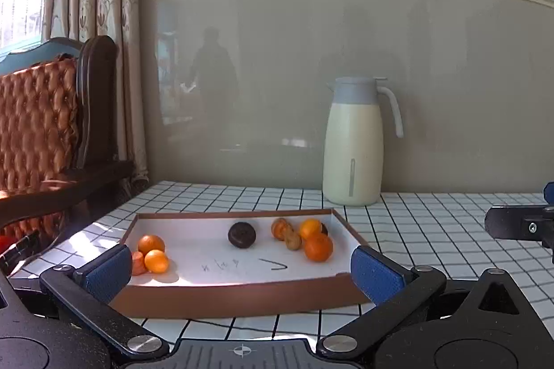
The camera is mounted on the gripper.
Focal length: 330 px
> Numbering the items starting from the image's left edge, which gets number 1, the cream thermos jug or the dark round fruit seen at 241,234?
The dark round fruit
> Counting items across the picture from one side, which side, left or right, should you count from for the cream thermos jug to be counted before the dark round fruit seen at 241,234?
Right
